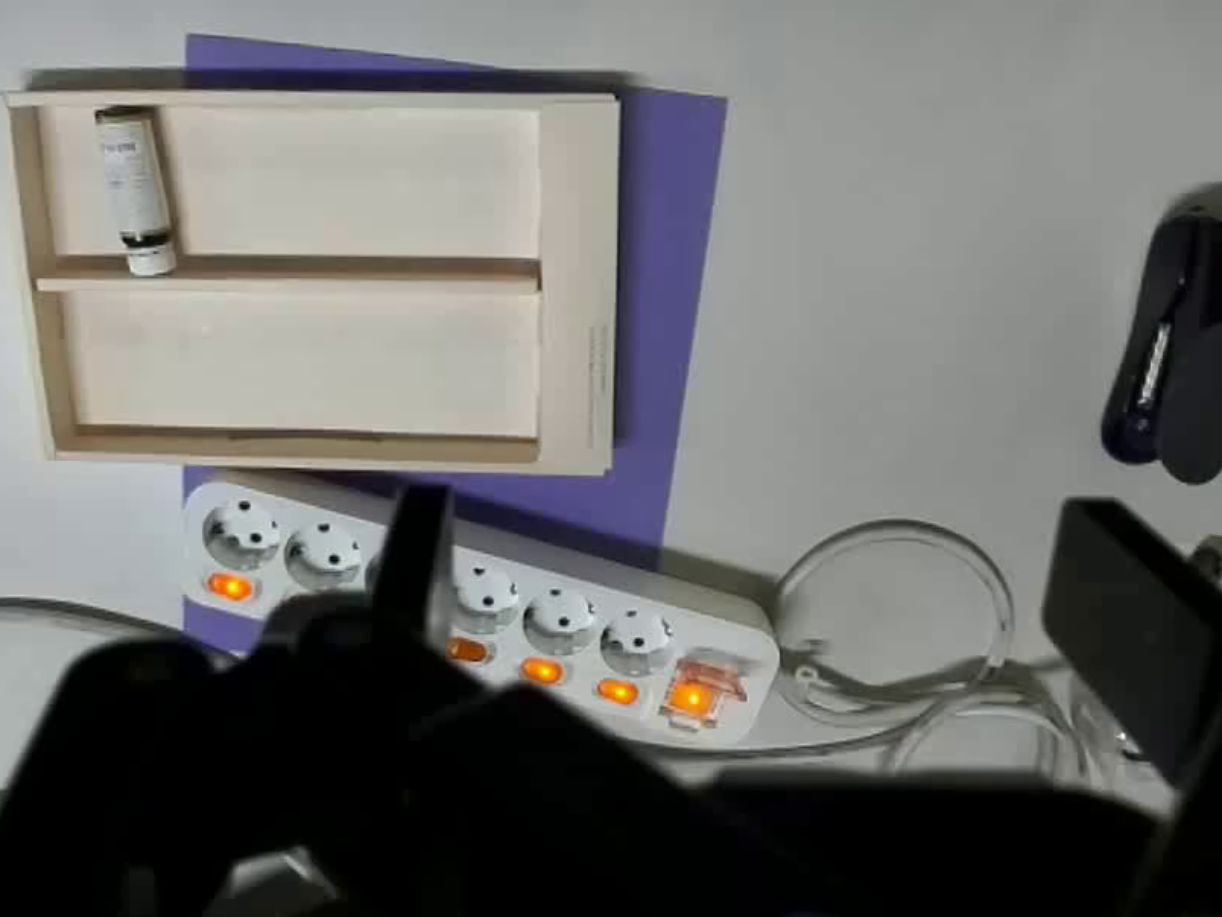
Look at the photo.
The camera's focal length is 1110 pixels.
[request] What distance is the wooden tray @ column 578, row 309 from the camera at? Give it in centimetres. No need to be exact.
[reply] 54 cm
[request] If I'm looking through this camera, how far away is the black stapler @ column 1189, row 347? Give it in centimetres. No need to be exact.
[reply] 51 cm
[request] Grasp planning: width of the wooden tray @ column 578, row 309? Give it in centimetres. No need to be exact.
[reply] 18 cm
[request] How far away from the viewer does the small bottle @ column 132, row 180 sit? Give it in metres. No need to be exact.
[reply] 0.51 m
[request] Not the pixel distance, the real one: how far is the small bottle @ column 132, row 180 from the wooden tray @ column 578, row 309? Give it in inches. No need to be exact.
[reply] 8 in
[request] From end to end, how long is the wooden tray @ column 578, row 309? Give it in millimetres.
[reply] 282 mm
